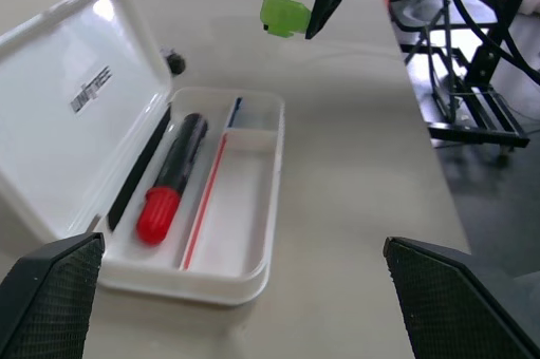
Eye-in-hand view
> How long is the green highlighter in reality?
1.3 in
